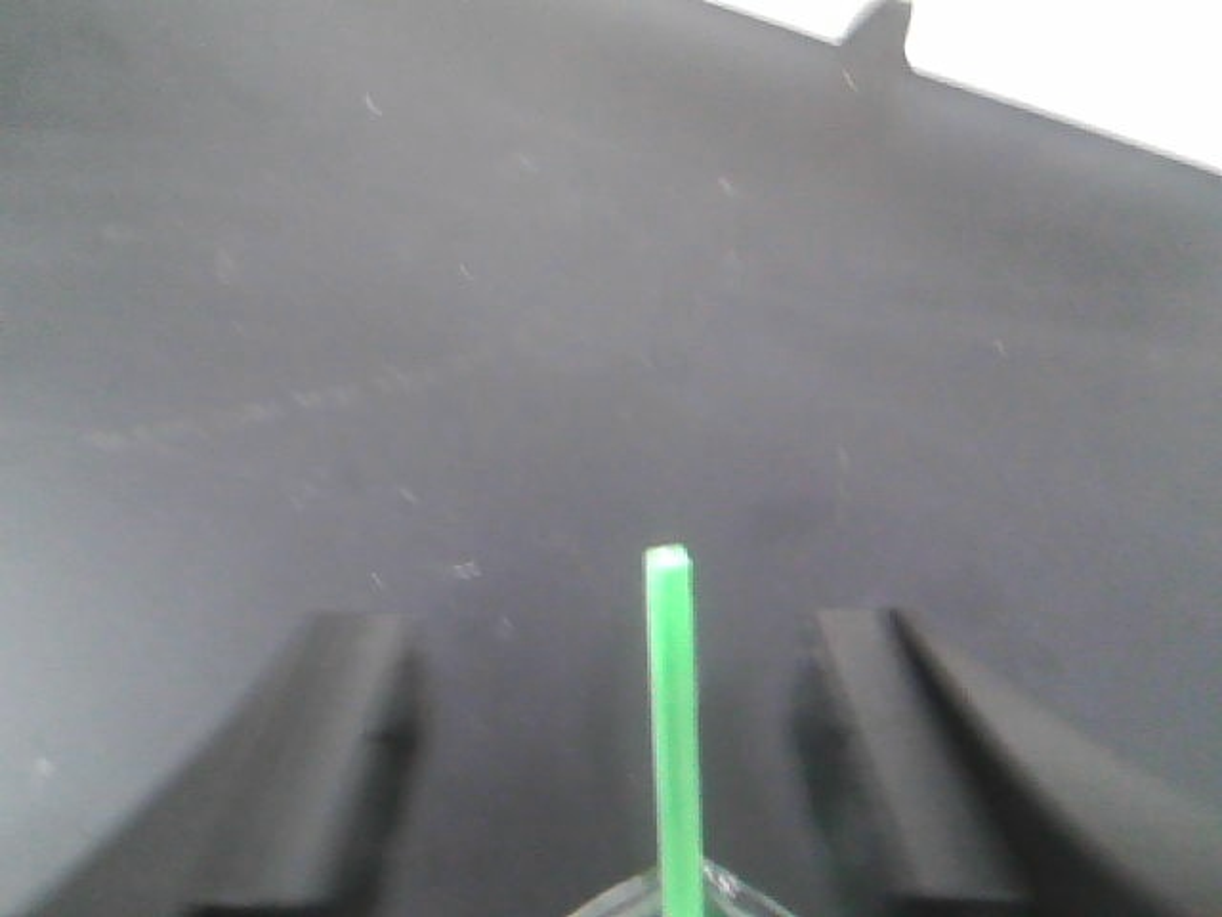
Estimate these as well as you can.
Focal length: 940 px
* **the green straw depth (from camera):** 12.3 centimetres.
